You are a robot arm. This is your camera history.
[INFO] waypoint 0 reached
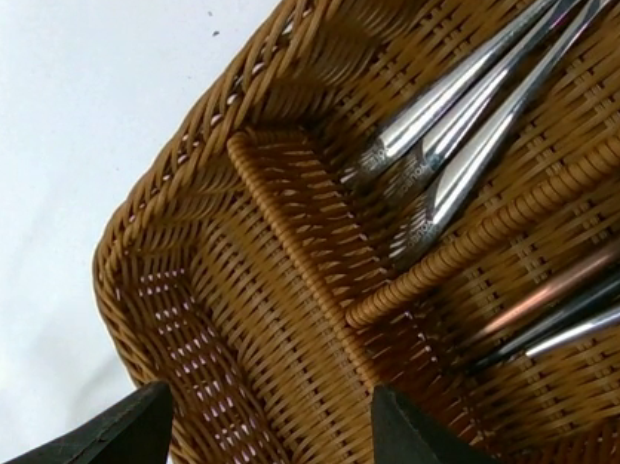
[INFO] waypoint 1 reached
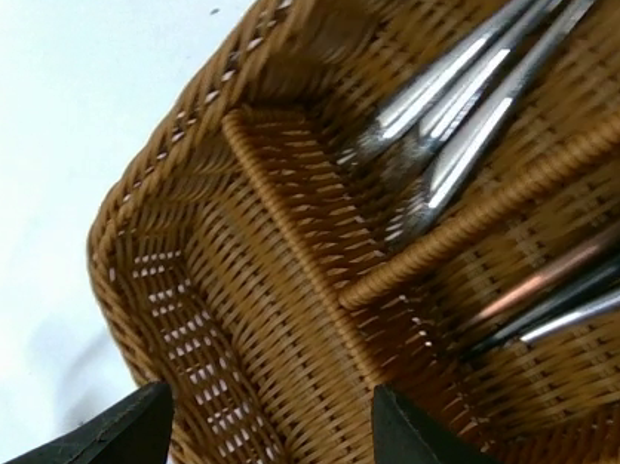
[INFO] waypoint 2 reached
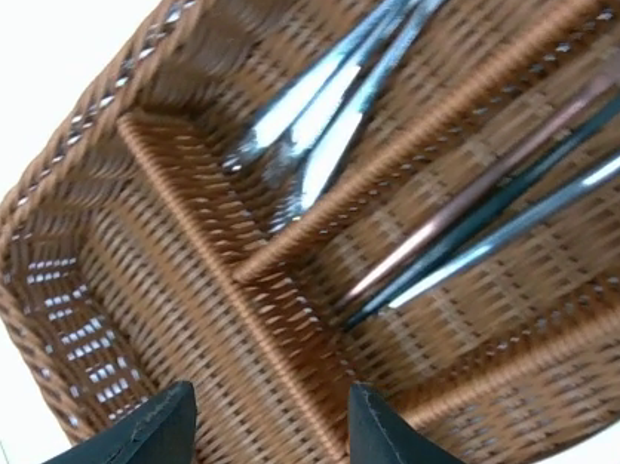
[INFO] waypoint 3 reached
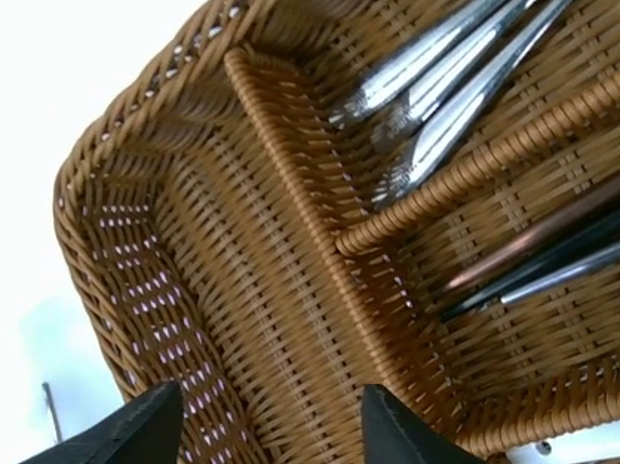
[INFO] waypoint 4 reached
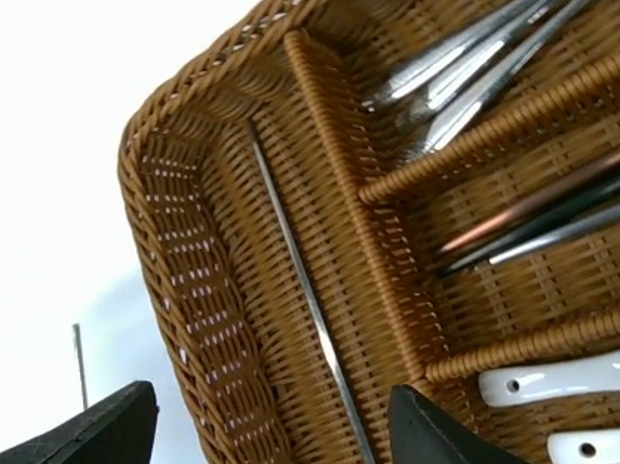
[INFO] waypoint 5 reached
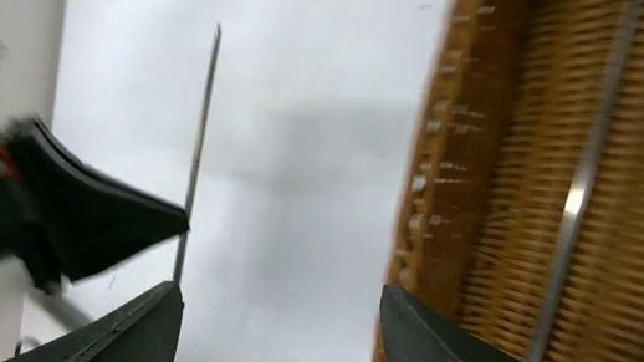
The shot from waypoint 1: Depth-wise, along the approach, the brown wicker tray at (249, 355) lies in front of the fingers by 4 inches.
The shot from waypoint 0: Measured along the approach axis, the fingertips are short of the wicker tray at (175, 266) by 6 inches.
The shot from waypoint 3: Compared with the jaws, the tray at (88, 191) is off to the left.
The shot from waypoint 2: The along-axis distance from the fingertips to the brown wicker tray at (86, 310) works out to 5 inches.
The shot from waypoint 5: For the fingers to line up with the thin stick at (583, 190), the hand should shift 6 inches to the right.
